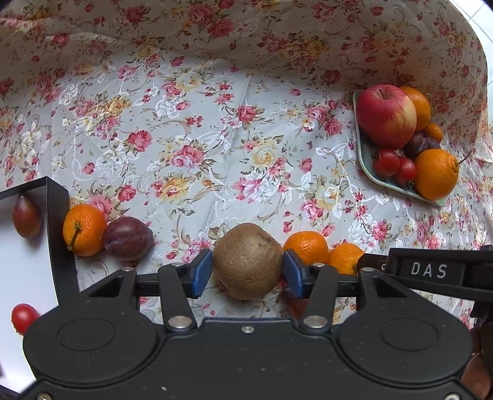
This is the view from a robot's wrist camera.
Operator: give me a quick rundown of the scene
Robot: A black gripper with blue pads is positioned around a round brown fruit on a floral cloth. Orange citrus and a dark plum lie nearby, with a dish of mixed produce at the upper right. A dark-rimmed box with a white floor sits at the left edge with a couple of small items in it.
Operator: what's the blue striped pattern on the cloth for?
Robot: It's not striped, it's floral.
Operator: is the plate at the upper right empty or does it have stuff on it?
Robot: It's loaded with fruit and small tomatoes.
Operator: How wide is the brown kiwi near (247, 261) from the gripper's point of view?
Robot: 0.048 m
